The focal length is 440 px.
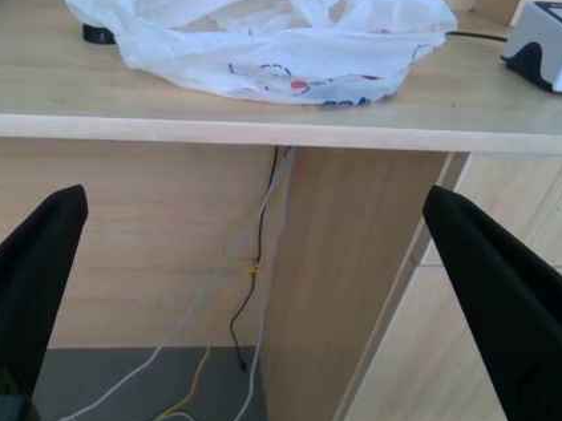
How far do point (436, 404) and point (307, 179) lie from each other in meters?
0.399

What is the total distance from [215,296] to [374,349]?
2.070 feet

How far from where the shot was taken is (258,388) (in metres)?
1.158

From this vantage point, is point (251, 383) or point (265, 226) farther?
point (251, 383)

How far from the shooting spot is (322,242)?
0.715m

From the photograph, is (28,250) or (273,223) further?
(273,223)

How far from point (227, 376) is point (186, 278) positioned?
315 mm

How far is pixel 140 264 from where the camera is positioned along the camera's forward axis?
1019 mm

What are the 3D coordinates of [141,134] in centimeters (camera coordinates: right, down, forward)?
(-11.2, -6.1, 33.6)

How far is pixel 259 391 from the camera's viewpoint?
3.783 feet

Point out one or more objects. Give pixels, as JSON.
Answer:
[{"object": "bag", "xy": [261, 29]}]

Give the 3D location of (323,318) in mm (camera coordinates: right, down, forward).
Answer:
(66, 174, 710)

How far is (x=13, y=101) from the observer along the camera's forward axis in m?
0.325

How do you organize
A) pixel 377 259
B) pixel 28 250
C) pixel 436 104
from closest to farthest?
pixel 28 250
pixel 436 104
pixel 377 259

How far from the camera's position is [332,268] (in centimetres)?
67.2

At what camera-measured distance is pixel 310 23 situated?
465 mm

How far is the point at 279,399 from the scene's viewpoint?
991mm

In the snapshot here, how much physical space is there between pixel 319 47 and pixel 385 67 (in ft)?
0.213
